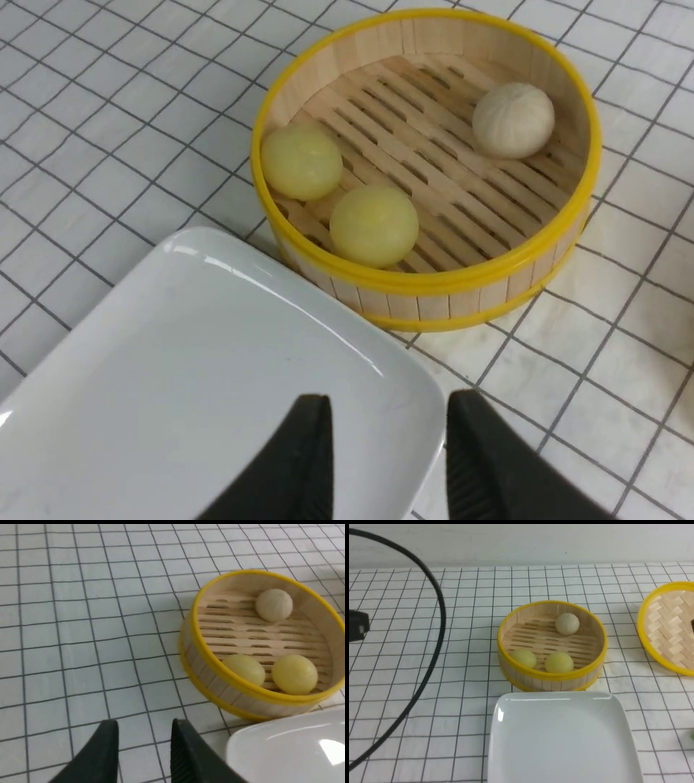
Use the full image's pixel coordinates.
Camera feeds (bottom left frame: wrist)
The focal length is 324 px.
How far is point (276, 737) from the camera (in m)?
0.401
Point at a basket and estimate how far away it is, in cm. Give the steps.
Pixel: (246, 698)
Endpoints: (191, 609), (340, 687)
Size in pixels = sqrt((340 - 191)**2 + (687 - 609)**2) = 168 px
True size ~ 20.7 cm
Distance = focal length * true size / size in pixels = 324 * 20.7 / 168 = 39.9 cm
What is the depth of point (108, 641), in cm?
46.3
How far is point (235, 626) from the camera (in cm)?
47.8
